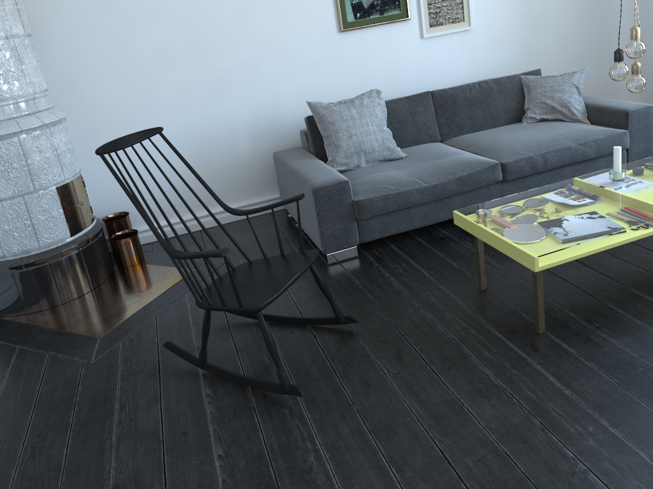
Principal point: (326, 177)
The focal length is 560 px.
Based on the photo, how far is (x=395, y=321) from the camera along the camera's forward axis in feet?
8.41

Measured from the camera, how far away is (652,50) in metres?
4.84

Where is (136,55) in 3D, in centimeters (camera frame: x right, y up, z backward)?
(-126, 81, -370)

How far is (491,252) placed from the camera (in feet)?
10.1

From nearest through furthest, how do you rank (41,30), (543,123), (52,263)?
(52,263), (41,30), (543,123)

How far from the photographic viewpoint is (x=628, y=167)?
11.6 m

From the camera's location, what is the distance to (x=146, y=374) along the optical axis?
2.47 m

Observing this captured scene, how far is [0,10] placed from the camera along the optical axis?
2.95 meters

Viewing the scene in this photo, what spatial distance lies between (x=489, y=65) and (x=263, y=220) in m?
2.20

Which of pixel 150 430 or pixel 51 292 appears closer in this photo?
pixel 150 430

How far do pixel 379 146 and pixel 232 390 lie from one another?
185 cm

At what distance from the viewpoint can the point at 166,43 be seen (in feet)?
12.3

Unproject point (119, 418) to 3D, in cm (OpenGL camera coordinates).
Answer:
(-81, -95, -221)

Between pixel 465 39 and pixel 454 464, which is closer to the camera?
pixel 454 464

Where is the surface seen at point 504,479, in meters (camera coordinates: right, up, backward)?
(0.53, -0.90, -1.67)

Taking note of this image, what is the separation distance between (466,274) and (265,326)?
1.21 metres

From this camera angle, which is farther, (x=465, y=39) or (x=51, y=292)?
(x=465, y=39)

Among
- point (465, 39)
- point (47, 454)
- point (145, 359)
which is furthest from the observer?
point (465, 39)

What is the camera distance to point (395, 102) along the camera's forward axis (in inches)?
156

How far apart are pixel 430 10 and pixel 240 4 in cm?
144

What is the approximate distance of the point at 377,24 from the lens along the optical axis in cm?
414

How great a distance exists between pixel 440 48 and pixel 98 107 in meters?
2.54

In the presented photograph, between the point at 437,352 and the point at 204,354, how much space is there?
977 mm
